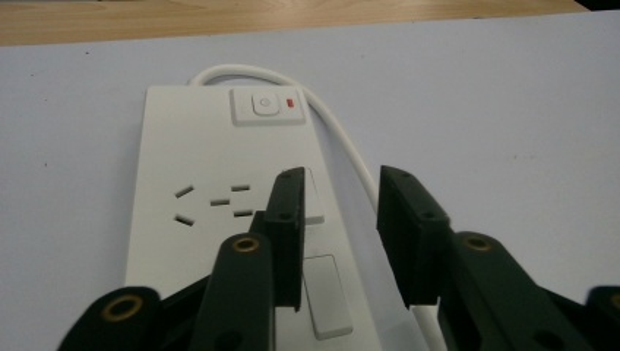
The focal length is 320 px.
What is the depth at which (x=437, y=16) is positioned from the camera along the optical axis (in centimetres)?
38.3

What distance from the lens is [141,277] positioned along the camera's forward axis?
11.1 cm

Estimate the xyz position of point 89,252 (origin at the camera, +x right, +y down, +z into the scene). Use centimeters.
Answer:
(-9.5, 3.3, 13.6)

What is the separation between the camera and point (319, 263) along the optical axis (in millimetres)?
124

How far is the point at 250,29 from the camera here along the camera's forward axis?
0.973ft

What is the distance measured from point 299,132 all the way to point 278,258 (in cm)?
9.8

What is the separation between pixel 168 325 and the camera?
0.063m

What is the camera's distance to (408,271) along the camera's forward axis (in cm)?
8.0

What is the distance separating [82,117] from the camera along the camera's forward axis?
177 millimetres

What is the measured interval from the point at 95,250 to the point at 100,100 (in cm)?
9.7

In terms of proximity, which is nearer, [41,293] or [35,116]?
[41,293]

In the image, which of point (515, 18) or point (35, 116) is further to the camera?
point (515, 18)

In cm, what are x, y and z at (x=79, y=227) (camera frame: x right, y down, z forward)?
(-10.4, 2.3, 14.2)

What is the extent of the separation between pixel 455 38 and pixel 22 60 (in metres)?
0.350

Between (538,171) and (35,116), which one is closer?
(35,116)

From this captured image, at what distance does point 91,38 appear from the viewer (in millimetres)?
249

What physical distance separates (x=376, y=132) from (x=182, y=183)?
131mm
